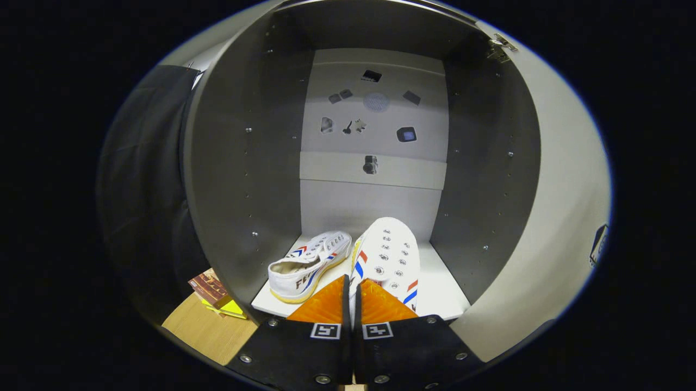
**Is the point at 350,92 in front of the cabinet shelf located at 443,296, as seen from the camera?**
Nope.

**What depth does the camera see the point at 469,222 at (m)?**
0.26 m.

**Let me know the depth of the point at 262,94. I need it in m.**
0.18 m.

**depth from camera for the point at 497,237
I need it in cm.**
18 cm.

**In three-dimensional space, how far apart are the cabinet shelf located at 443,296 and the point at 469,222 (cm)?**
15 cm.

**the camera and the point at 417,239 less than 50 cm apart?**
Yep.

